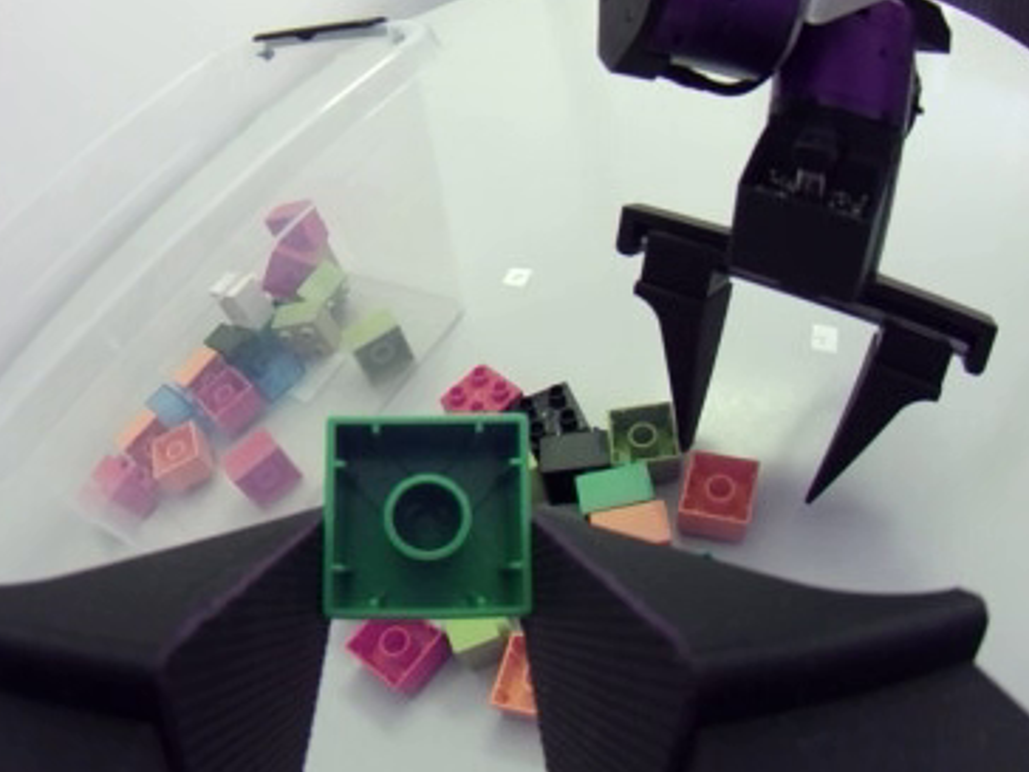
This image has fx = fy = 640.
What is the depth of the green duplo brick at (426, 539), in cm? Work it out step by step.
Physical size ≈ 3.1 cm
Edge pixels: (426, 417), (426, 617)
Size in the image = 617 − 417 = 200 px
Distance from the camera = focal length × physical size ÷ size in the image = 640 × 3.1 ÷ 200 = 9.9 cm
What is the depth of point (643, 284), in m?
0.250
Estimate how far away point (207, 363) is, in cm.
24.8
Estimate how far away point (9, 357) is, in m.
0.315
